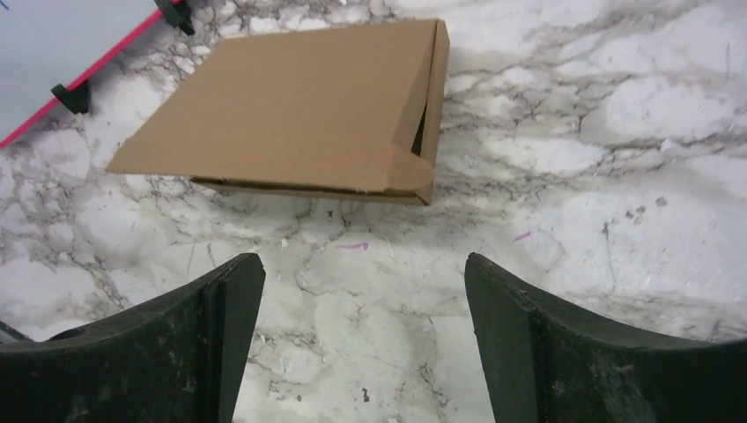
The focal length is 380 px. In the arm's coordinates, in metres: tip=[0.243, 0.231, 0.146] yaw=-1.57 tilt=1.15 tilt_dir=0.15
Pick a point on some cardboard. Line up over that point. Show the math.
Cardboard: pixel (302, 116)
Spot straight below the gripper: (430, 284)
Gap right in the image ≈ -0.057 m
Gap up in the image ≈ 0.097 m
Image right, in the arm's axes = (cos(yaw), sin(yaw)) = (cos(-1.57), sin(-1.57)) = (0.001, -1.000)
Image up, in the arm's axes = (-sin(yaw), cos(yaw)) = (1.000, 0.001)
Move = gap right × image right + gap up × image up = -0.057 × (0.001, -1.000) + 0.097 × (1.000, 0.001) = (0.097, 0.057) m
Target = tip + move = (0.243, 0.231) + (0.097, 0.057) = (0.340, 0.288) m
Distance to move = √(0.097² + 0.057²) = 0.113 m
Already lined up (within 0.02 m)? 0.113 ≥ 0.02, so no
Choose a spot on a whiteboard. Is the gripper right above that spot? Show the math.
Whiteboard: pixel (58, 33)
Spot straight below the gripper: (430, 284)
Gap right in the image ≈ -0.352 m
Gap up in the image ≈ 0.255 m
Image right, in the arm's axes = (cos(yaw), sin(yaw)) = (cos(-1.57), sin(-1.57)) = (0.001, -1.000)
Image up, in the arm's axes = (-sin(yaw), cos(yaw)) = (1.000, 0.001)
Move = gap right × image right + gap up × image up = -0.352 × (0.001, -1.000) + 0.255 × (1.000, 0.001) = (0.255, 0.352) m
Target = tip + move = (0.243, 0.231) + (0.255, 0.352) = (0.498, 0.583) m
Distance to move = √(0.255² + 0.352²) = 0.435 m
Lined up (within 0.02 m)? 0.435 ≥ 0.02, so no
